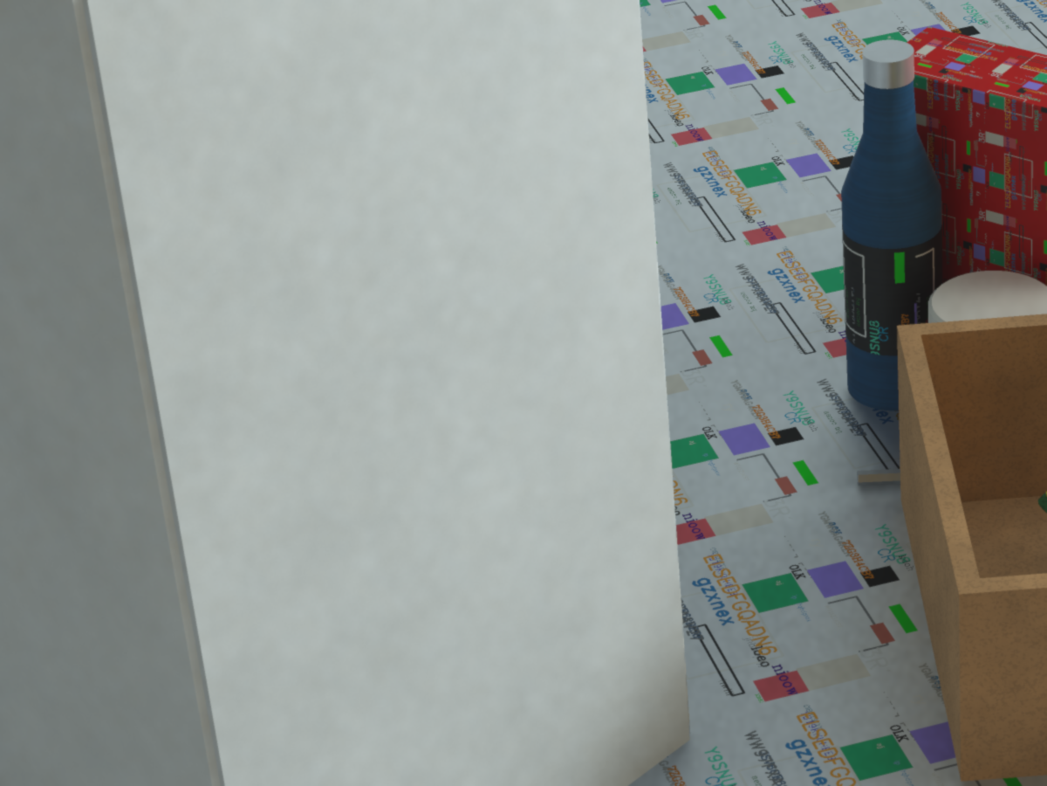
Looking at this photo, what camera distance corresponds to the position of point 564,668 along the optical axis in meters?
1.528

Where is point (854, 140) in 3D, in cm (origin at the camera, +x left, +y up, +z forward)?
(-23.7, 18.1, 218.7)

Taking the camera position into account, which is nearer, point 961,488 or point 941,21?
point 961,488

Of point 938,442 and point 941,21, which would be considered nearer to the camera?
point 938,442

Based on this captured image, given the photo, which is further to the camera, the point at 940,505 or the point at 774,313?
the point at 774,313

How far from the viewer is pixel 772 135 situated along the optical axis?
2203mm

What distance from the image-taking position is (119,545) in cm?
133.3

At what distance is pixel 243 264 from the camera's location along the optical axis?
1273mm

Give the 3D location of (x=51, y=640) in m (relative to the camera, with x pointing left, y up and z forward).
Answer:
(0.220, -0.115, 1.423)

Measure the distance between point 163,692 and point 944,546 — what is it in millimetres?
434

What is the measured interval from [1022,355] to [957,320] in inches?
2.38

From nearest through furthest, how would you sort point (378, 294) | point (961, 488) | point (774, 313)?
1. point (378, 294)
2. point (961, 488)
3. point (774, 313)

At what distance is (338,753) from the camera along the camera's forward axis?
1.422 meters

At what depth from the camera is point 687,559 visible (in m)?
1.769

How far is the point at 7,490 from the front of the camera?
1.388 meters

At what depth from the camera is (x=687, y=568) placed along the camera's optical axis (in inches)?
69.37

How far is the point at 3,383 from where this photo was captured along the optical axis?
4.413ft

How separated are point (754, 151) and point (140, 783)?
0.908 metres

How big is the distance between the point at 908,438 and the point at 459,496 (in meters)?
0.388

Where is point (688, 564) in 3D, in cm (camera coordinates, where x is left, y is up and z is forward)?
(-9.6, -9.9, 176.5)

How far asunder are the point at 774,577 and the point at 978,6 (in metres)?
0.758

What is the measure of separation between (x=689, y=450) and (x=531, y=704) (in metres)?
0.381

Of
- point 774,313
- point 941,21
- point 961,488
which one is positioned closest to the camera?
point 961,488
